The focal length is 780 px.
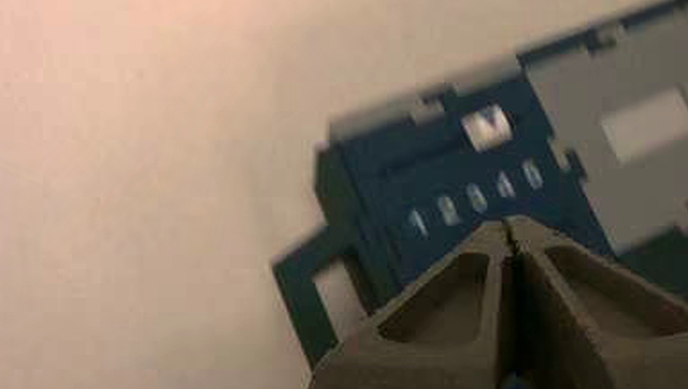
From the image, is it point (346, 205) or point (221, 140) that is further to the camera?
point (221, 140)

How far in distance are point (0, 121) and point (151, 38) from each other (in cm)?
9.0

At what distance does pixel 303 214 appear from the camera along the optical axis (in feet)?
1.453

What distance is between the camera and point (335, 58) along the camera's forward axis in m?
0.464

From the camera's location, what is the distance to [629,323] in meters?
0.090

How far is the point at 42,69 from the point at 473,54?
0.810ft

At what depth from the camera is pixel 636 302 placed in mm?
95

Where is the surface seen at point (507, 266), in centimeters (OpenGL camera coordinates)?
(2.5, -1.1, -11.8)

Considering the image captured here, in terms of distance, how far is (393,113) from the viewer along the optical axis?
0.367 m

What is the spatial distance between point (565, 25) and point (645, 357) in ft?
1.403

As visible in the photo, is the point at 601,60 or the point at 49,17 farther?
the point at 49,17

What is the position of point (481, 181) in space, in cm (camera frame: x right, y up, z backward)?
(6.5, 0.6, -36.1)

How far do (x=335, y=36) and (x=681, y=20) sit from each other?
7.88 inches

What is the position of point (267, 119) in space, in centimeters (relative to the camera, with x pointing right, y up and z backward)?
(-4.2, 4.4, -45.4)

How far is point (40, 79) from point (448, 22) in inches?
9.29

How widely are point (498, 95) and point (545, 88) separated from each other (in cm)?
2.5

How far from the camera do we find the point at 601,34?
38.2 cm

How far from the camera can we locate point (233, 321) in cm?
42.9

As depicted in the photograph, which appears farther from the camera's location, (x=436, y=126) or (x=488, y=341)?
(x=436, y=126)

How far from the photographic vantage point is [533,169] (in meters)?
0.364

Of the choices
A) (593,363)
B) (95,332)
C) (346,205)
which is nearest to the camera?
(593,363)

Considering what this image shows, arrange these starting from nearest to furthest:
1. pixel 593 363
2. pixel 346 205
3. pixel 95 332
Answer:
pixel 593 363
pixel 346 205
pixel 95 332

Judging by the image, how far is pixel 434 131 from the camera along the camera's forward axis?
0.365 meters
